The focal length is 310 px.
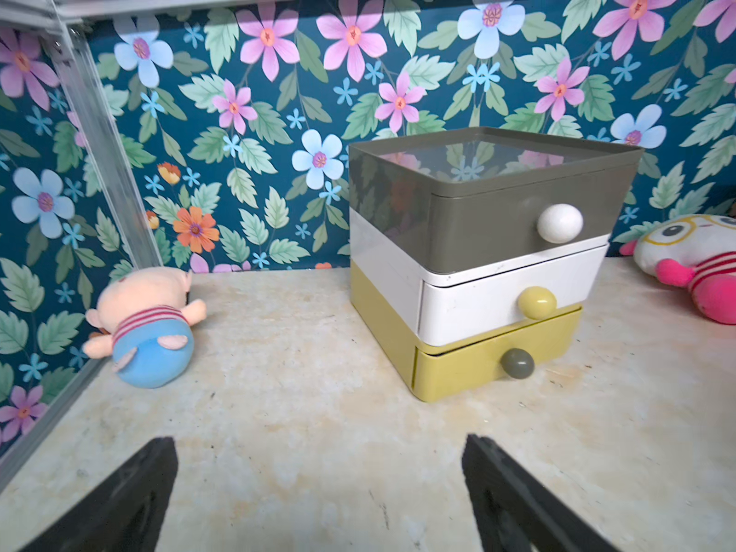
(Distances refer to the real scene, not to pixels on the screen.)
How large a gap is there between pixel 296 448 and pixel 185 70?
51.6 centimetres

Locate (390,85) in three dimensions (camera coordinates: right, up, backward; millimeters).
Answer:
(31, 275, -487)

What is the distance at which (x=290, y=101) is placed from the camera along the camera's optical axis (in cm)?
47.7

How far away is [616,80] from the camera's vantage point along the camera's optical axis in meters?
0.521

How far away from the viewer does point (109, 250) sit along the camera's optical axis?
467mm

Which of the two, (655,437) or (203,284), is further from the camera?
(203,284)

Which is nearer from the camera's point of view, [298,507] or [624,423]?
[298,507]

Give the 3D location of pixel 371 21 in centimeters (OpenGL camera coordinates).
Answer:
(0.2, 33.7, -44.4)

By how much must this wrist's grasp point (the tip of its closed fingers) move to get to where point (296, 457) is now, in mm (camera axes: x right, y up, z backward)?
(-54, -106, -183)

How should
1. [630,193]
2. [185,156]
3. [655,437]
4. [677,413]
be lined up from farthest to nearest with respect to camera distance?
[630,193]
[185,156]
[677,413]
[655,437]

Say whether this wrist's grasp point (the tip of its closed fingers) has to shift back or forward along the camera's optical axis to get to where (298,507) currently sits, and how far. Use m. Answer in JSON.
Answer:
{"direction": "forward", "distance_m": 0.151}

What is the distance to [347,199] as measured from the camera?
1.824 ft

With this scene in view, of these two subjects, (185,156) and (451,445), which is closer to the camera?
(451,445)

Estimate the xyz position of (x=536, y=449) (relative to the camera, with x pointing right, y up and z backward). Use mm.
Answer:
(149, -147, -303)

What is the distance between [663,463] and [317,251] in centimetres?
49.5

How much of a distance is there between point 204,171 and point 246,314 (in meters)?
0.255

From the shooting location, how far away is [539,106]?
0.525m

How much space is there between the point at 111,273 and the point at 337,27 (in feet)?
1.670

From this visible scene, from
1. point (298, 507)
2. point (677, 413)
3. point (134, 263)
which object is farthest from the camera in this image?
point (134, 263)

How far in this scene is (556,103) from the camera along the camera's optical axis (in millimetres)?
526

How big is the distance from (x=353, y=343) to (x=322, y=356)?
4.5 centimetres

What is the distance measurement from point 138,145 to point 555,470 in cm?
68.3

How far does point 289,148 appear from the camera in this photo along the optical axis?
1.669 feet

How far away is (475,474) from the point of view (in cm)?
8.6

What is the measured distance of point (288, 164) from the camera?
1.703 ft

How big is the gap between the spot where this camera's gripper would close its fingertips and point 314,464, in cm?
21.3

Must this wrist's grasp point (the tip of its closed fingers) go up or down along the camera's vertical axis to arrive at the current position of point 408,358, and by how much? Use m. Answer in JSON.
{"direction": "down", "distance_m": 0.031}
